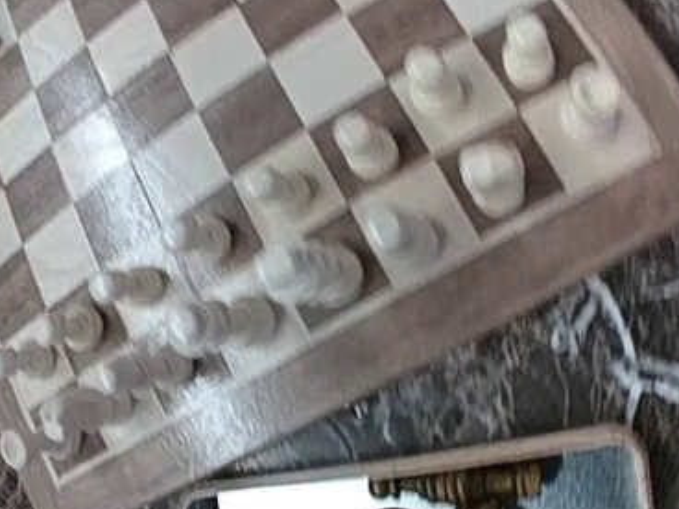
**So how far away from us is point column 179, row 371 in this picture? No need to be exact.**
About 8 inches.

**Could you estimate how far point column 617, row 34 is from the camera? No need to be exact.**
Roughly 7 inches from the viewpoint.

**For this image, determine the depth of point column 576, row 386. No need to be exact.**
Around 8 inches.

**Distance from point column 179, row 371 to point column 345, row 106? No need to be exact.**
Around 4 inches.

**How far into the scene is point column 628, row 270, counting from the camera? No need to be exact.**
The camera is 8 inches from point column 628, row 270.

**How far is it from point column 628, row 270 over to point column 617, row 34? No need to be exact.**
About 3 inches, straight-line.

